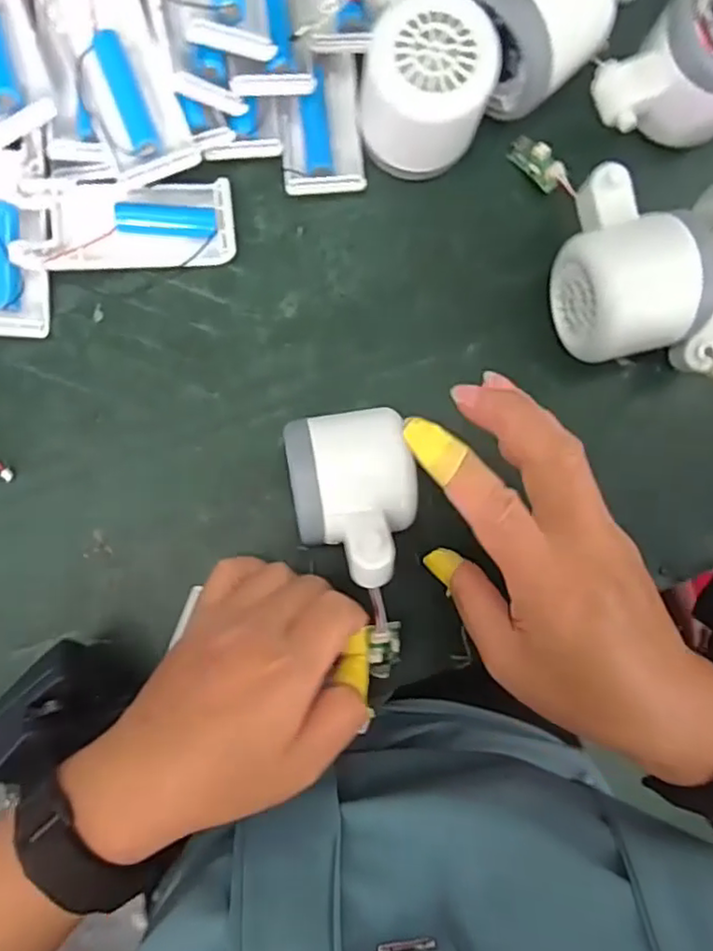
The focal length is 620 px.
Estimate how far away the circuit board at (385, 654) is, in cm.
29.7
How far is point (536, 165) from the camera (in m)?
0.318
